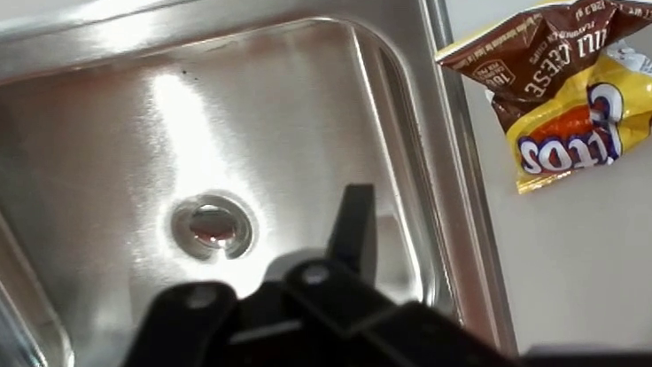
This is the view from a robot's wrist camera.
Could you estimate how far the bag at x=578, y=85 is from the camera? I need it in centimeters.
31.0 cm
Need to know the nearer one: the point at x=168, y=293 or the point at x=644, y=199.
The point at x=168, y=293
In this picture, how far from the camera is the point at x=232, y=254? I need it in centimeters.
57.1 cm
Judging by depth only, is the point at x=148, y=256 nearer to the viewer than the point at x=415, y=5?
Nope
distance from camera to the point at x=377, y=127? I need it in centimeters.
48.9 cm
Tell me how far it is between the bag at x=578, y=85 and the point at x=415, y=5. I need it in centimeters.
9.8 cm
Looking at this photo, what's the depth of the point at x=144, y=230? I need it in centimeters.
57.2 cm
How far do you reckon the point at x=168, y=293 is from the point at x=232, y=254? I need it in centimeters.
45.9 cm
